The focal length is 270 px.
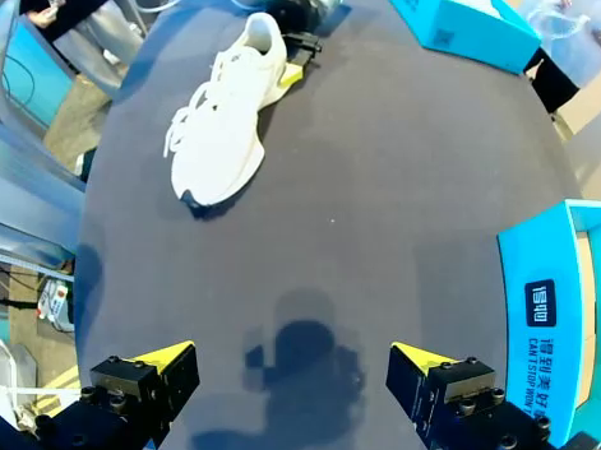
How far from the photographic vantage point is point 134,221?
333 mm

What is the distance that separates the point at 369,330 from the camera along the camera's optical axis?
11.18 inches

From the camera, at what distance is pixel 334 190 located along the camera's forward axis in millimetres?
336

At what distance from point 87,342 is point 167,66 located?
528mm

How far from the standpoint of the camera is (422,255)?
0.308 m

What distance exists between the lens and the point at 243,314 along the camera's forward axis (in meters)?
0.294

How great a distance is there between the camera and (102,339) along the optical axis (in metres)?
0.282

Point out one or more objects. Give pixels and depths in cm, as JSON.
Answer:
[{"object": "sneaker", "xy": [226, 103], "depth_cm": 28.6}]

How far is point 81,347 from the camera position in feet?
0.909

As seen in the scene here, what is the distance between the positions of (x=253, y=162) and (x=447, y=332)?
1.058 ft

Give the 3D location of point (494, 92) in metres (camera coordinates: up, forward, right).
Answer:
(0.289, 0.402, 0.403)

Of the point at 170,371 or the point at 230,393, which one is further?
the point at 230,393

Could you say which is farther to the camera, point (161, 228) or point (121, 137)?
point (121, 137)

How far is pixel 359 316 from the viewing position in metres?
0.289

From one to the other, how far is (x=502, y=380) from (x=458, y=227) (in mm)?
233

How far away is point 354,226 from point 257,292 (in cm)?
14.0

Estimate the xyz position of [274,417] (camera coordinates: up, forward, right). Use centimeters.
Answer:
(-22.4, 25.5, -2.9)

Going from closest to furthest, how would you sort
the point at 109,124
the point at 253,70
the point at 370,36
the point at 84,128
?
the point at 253,70
the point at 109,124
the point at 370,36
the point at 84,128
